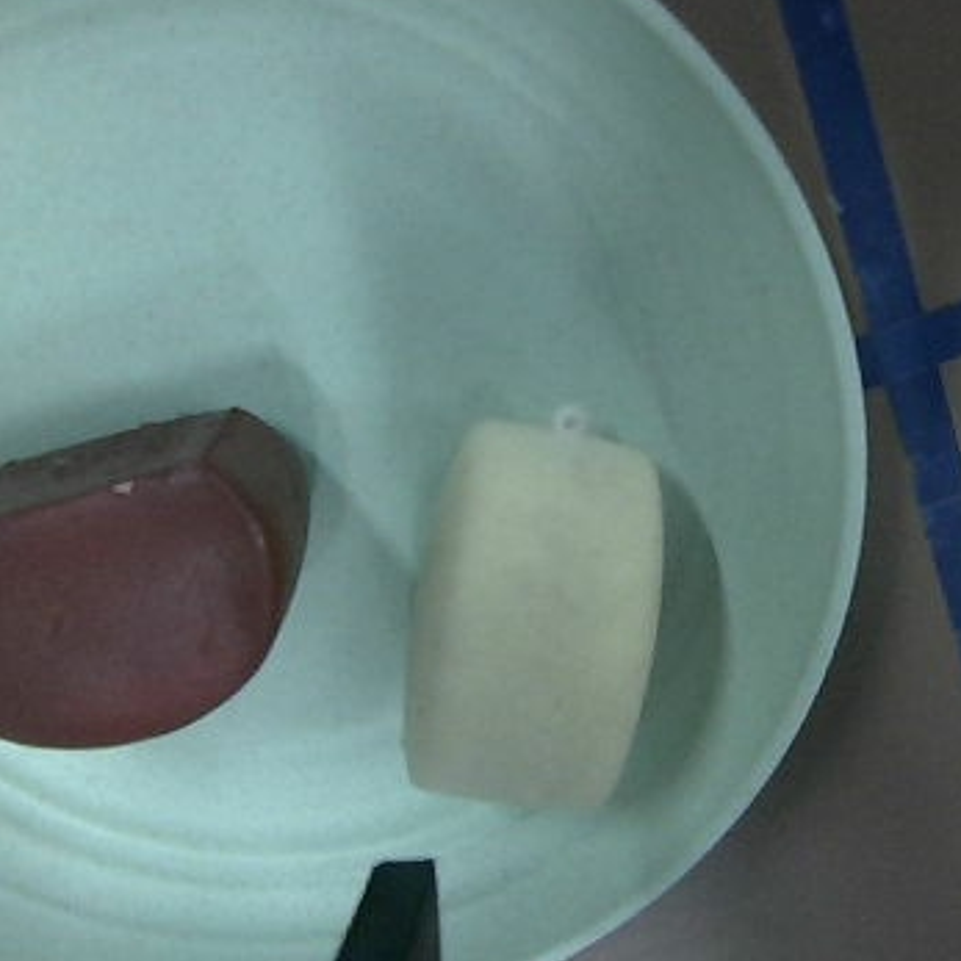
Input: Which object has the smaller distance to the gripper's fingertips, the dark bun at (76, 610) or the cream bun at (544, 610)?
Output: The cream bun
Input: Which direction should the gripper move sideways to line up with the green plate at (286, 34)?
Output: Left
Input: To get to the dark bun at (76, 610), does the green plate at (286, 34) need to travel up or down in the frame?
Output: Down
